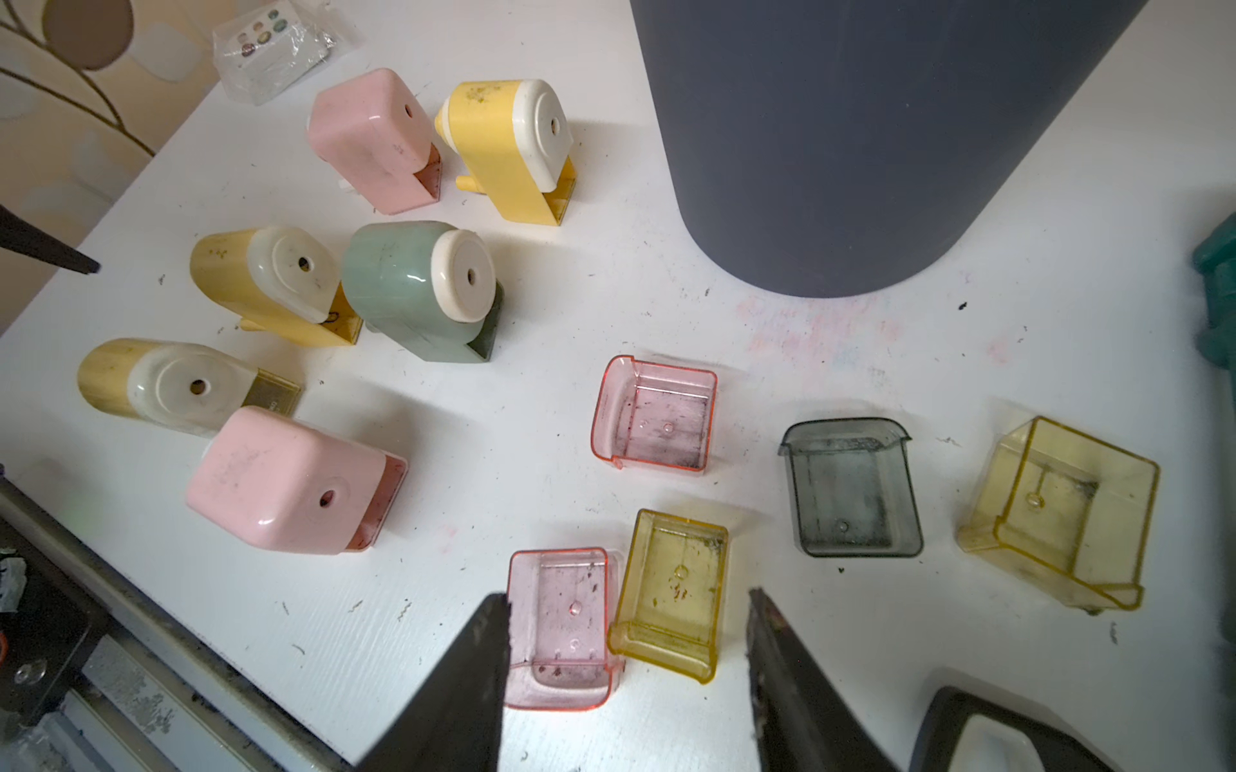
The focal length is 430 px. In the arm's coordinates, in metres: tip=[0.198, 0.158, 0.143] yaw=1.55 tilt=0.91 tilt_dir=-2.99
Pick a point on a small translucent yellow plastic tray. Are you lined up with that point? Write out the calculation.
Small translucent yellow plastic tray: pixel (671, 587)
Where the gripper would land if lowered straight down: (688, 607)
Gap right in the picture ≈ -0.008 m
Gap up in the picture ≈ 0.008 m
Picture right, in the arm's axes = (cos(yaw), sin(yaw)) = (cos(1.55), sin(1.55)) = (0.021, 1.000)
Picture up, in the arm's axes = (-sin(yaw), cos(yaw)) = (-1.000, 0.021)
Move = gap right × picture right + gap up × picture up = -0.008 × (0.021, 1.000) + 0.008 × (-1.000, 0.021) = (-0.008, -0.008) m
Goal = tip + move = (0.198, 0.158) + (-0.008, -0.008) = (0.190, 0.150) m
Length of the move = √((-0.008)² + (-0.008)²) = 0.011 m
Lined up (within 0.02 m)? 0.011 < 0.02, so yes
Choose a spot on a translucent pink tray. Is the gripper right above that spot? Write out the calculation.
Translucent pink tray: pixel (559, 622)
Where the gripper would land if lowered straight down: (688, 607)
Gap right in the picture ≈ -0.069 m
Gap up in the picture ≈ -0.008 m
Picture right, in the arm's axes = (cos(yaw), sin(yaw)) = (cos(1.55), sin(1.55)) = (0.021, 1.000)
Picture up, in the arm's axes = (-sin(yaw), cos(yaw)) = (-1.000, 0.021)
Move = gap right × picture right + gap up × picture up = -0.069 × (0.021, 1.000) + (-0.008) × (-1.000, 0.021) = (0.007, -0.069) m
Goal = tip + move = (0.198, 0.158) + (0.007, -0.069) = (0.205, 0.089) m
Length of the move = √(0.007² + (-0.069)²) = 0.069 m
Lined up (within 0.02 m)? 0.069 ≥ 0.02, so no
